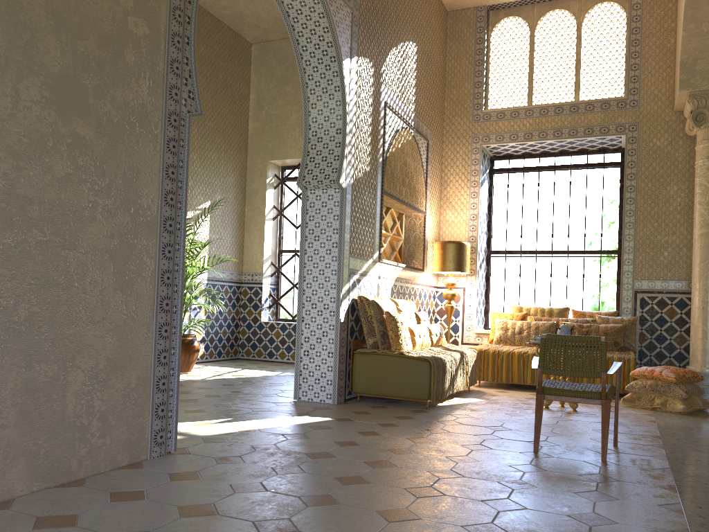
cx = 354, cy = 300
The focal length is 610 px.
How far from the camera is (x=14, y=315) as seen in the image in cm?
412

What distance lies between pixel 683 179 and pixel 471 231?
408cm

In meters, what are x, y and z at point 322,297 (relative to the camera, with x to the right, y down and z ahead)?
(-0.47, -0.04, 8.90)

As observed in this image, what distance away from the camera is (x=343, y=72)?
8.63m

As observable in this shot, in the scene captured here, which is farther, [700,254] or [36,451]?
[700,254]

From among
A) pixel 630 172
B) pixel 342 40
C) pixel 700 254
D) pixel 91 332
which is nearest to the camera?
pixel 91 332

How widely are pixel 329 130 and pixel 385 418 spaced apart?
4.18m

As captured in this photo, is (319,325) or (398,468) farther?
(319,325)

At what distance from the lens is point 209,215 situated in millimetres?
14136

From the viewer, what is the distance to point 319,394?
8.87 metres

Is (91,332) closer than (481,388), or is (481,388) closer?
(91,332)

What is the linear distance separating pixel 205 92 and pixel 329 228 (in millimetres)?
6890

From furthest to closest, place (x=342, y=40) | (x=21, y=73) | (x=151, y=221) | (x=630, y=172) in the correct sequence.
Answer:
(x=630, y=172), (x=342, y=40), (x=151, y=221), (x=21, y=73)

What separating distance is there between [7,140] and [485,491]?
13.9 feet

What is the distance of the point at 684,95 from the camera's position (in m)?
10.8

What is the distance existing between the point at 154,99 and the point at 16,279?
203 centimetres

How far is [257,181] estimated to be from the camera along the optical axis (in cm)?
1533

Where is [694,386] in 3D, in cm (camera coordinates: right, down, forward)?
(531, 135, 957)

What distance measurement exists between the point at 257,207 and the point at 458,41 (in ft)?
19.9

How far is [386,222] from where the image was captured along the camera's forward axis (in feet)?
36.6

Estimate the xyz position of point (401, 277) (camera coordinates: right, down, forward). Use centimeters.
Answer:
(85, -42, 1119)

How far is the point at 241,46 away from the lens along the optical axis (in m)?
15.1

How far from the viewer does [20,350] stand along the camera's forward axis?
4178mm
